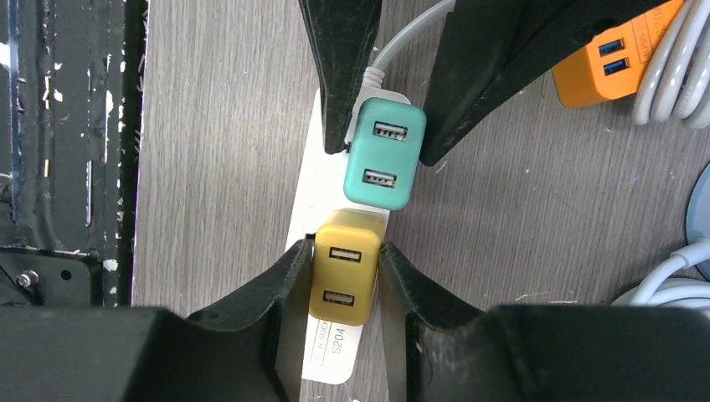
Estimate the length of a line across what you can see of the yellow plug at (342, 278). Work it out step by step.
Actual size ≈ 4.7 cm
Edge pixels: (335, 322), (354, 210)
Apparent size = √((354 - 335)² + (322 - 210)²) = 114 px
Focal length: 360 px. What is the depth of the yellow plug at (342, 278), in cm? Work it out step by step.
Depth = focal length · actual size / apparent size = 360 · 4.7 / 114 = 14.8 cm
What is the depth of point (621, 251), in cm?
21.7
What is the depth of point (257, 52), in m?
0.202
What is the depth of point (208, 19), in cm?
19.9
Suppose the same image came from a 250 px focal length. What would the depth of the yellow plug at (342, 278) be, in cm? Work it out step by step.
Depth = focal length · actual size / apparent size = 250 · 4.7 / 114 = 10.3 cm
